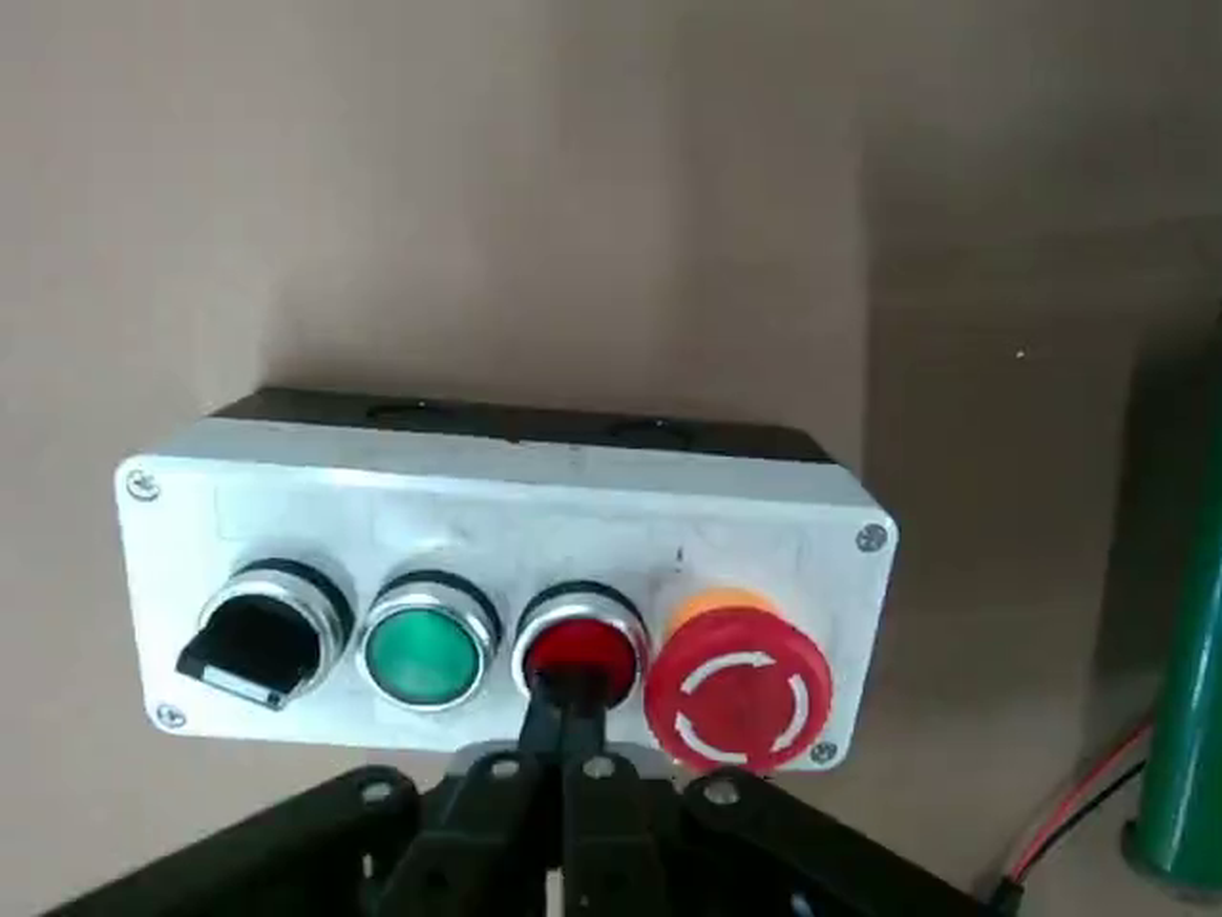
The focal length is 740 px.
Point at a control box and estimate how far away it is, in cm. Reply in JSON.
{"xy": [358, 568], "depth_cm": 16.2}
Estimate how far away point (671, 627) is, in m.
0.162
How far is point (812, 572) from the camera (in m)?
0.165
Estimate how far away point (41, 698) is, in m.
0.246
